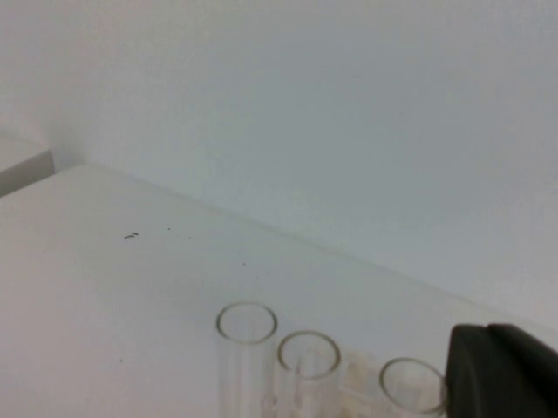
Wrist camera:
depth reading for the point at (107, 93) - 0.509 metres
the point at (486, 218) / the point at (395, 280) distance - 0.088 metres
closer to camera (the point at (493, 343) vs the point at (395, 280)) - the point at (493, 343)
the point at (107, 93) ↔ the point at (125, 69) distance - 0.038 metres
the point at (201, 79) distance to camera - 0.453 metres
